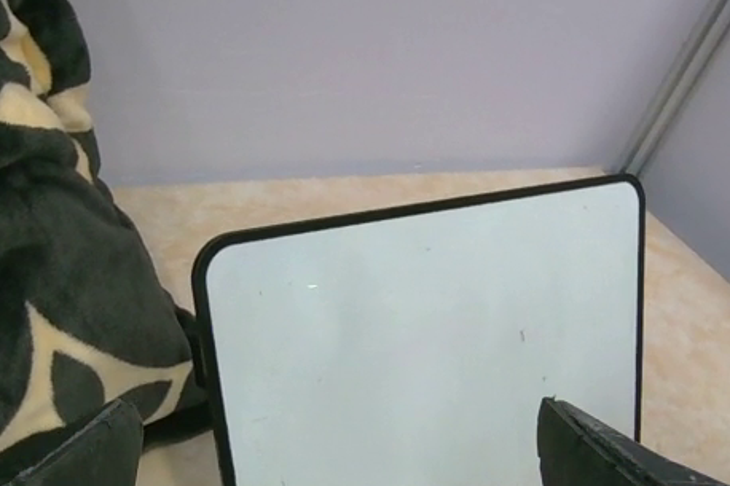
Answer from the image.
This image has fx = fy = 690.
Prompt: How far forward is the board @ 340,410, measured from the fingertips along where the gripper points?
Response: 11.3 cm

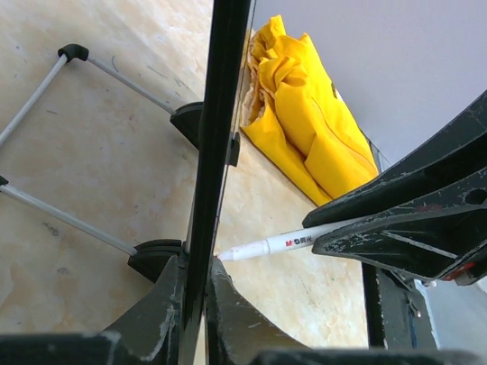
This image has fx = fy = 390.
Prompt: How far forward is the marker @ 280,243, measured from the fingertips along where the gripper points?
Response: 4.7 cm

